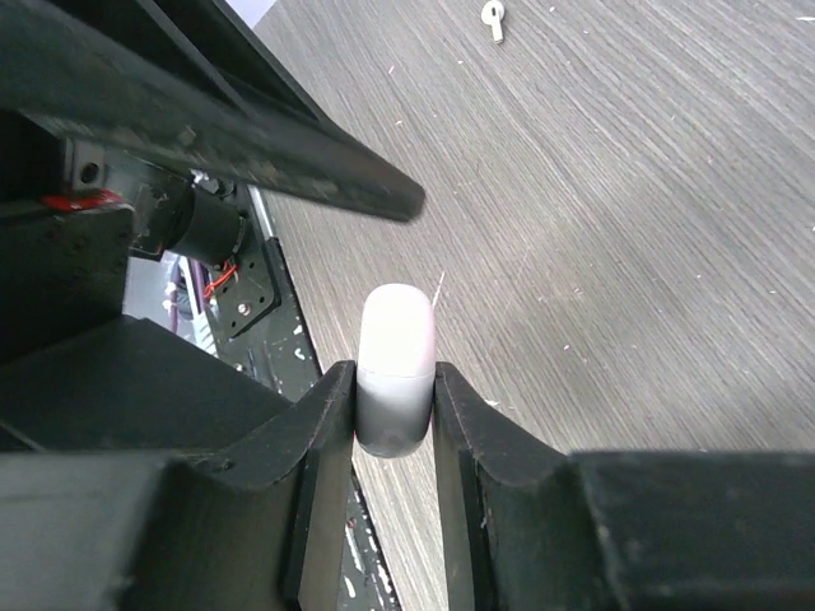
the white earbud width (millimeters) = 19
approx. length of the white earbud (millimeters) = 45
depth at the white earbud (millimeters) = 125
